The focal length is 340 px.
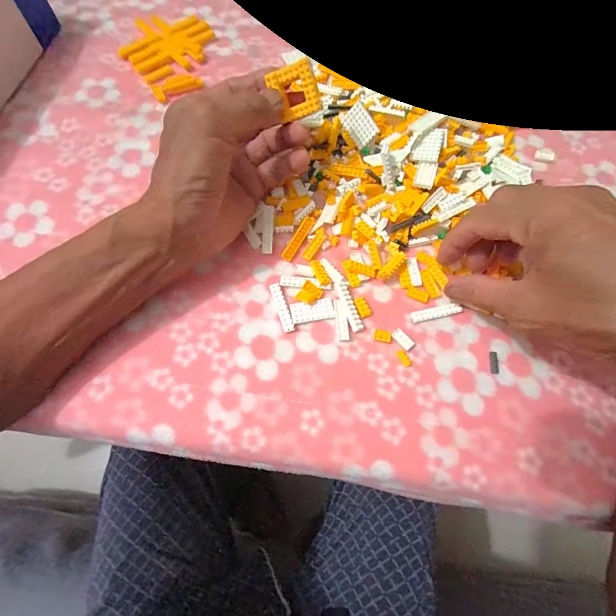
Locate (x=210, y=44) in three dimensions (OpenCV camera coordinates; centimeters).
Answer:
(-10.9, -29.5, 37.7)

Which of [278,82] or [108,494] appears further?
[108,494]

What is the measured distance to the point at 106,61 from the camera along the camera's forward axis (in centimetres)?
37.3

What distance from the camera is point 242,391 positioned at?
0.766 ft

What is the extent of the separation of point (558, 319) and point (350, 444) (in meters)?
0.14

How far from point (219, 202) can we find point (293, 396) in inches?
5.59

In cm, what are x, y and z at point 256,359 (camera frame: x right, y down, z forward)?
(-3.7, 3.7, 24.1)

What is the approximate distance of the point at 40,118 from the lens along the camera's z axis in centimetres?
33.3

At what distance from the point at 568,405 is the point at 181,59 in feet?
1.61

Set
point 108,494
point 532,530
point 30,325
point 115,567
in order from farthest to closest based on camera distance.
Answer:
1. point 532,530
2. point 108,494
3. point 115,567
4. point 30,325

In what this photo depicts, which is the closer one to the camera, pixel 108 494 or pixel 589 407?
pixel 589 407

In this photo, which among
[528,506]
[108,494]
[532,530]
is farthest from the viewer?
[532,530]

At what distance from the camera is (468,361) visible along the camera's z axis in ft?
0.81

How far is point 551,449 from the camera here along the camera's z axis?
0.746 ft

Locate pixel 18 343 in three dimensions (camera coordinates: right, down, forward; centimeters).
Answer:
(-16.6, 2.0, 19.3)

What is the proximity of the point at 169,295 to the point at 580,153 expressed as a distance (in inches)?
16.00

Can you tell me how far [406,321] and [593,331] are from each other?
4.51 inches

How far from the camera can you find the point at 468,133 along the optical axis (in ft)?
1.04

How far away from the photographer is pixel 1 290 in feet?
0.63

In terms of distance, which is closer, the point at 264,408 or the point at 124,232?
the point at 124,232

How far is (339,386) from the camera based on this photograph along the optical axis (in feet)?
0.78

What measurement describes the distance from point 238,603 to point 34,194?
1.548 ft

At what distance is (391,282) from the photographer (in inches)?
10.74
